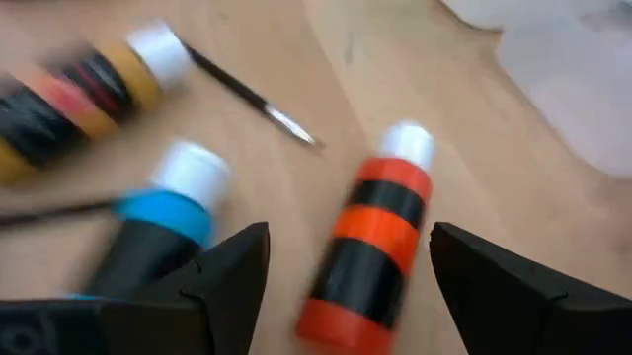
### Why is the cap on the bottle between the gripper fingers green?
The cap on that bottle is white, not green.

### Give me the depth of the blue bottle at (169, 213). [inches]
4.1in

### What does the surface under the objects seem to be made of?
It seems to be made of light-coloured wood.

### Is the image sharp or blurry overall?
Mostly blurry

